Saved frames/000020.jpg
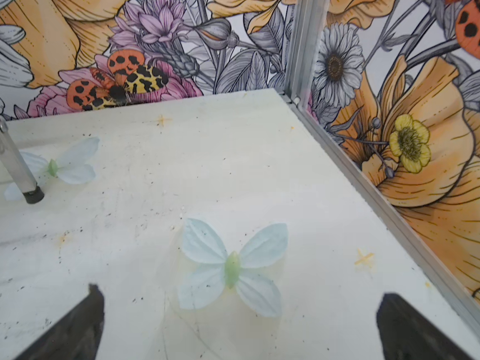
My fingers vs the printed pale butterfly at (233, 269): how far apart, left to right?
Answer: 0.005 metres to the left.
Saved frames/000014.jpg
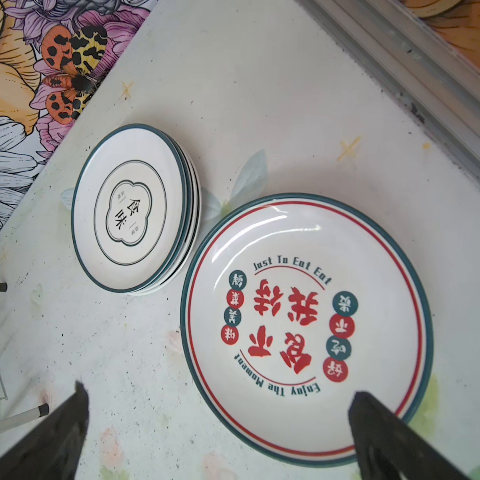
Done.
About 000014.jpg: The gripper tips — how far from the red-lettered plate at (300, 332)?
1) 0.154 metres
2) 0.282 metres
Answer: 1) 0.154 metres
